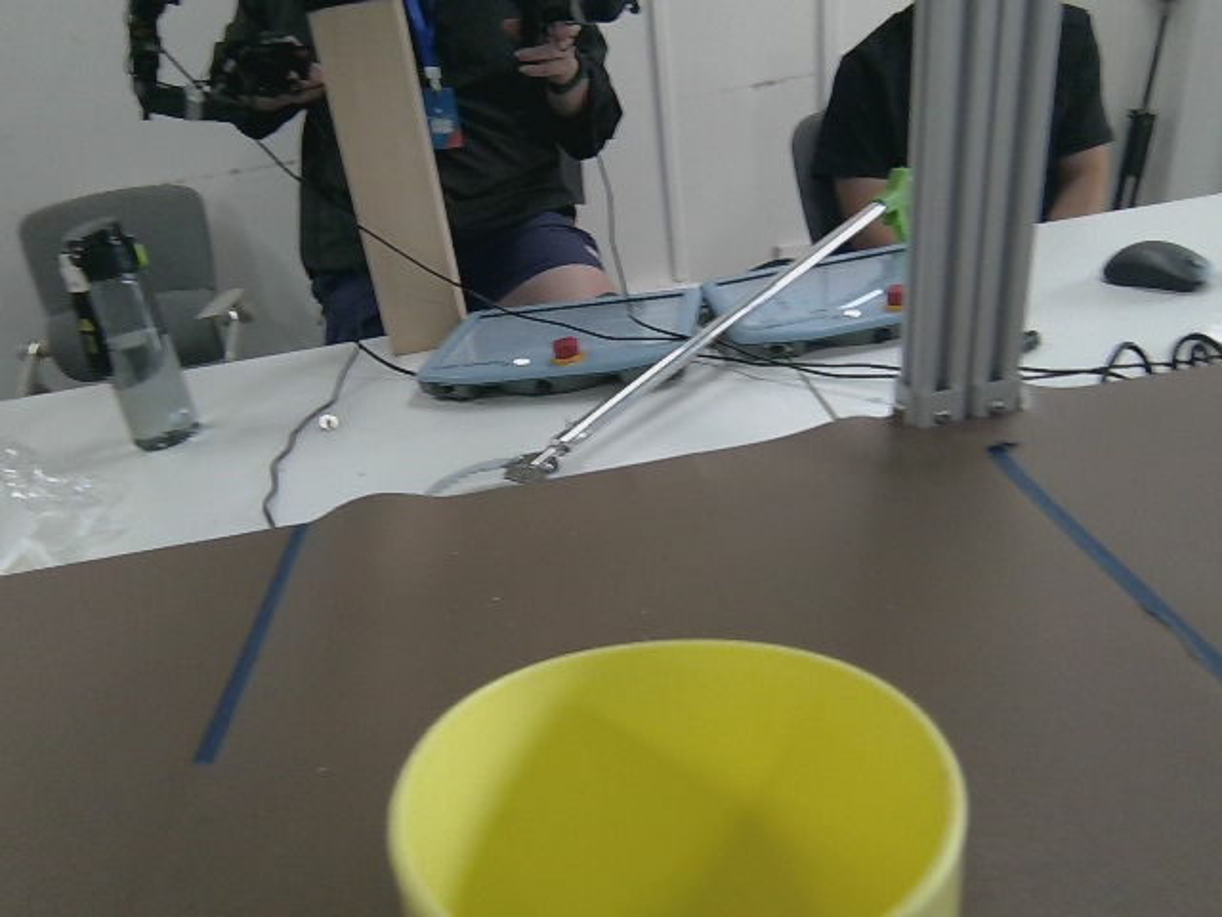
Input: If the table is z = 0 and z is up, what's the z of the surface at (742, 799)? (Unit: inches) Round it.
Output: 5
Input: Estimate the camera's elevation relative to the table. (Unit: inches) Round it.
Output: 10
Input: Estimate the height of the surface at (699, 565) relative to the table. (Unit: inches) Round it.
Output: 0
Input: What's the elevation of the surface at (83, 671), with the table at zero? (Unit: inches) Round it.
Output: 0
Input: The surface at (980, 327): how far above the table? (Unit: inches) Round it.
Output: 3
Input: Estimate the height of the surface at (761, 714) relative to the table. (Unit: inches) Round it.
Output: 6
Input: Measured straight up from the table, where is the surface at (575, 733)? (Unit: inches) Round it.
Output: 6
